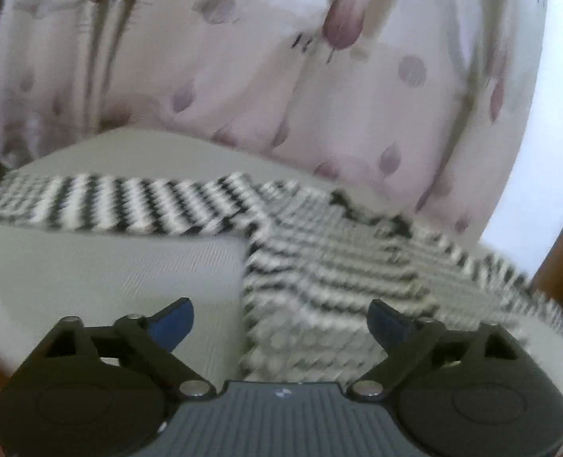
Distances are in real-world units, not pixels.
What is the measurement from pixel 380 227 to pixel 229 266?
1.002 feet

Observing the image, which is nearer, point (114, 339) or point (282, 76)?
point (114, 339)

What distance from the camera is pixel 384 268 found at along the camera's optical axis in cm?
39.5

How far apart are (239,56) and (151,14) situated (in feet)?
0.761

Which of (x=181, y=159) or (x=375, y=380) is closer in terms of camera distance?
(x=375, y=380)

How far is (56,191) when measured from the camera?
0.308 meters

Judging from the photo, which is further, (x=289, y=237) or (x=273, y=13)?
(x=273, y=13)

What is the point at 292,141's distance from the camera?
65.8cm

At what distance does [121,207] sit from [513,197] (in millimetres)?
1002

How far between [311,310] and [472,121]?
2.038 feet

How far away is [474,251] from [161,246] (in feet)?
2.495

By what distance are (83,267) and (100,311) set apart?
0.058 m

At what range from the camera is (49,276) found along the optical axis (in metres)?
0.207

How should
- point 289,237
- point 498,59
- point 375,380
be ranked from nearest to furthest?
point 375,380, point 289,237, point 498,59

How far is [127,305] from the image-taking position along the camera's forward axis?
222mm

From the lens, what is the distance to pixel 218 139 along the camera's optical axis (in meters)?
0.672

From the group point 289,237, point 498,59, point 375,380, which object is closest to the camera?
point 375,380

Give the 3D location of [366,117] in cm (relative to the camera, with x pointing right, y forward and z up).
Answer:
(19.7, 63.4, 25.9)

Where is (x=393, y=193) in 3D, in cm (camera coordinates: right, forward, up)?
(29.4, 73.5, 9.1)

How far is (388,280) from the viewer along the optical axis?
37.6cm

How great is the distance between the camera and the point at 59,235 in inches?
9.97

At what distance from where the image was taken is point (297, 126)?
636 mm

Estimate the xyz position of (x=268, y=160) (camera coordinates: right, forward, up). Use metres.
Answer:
(-0.031, 0.676, 0.157)
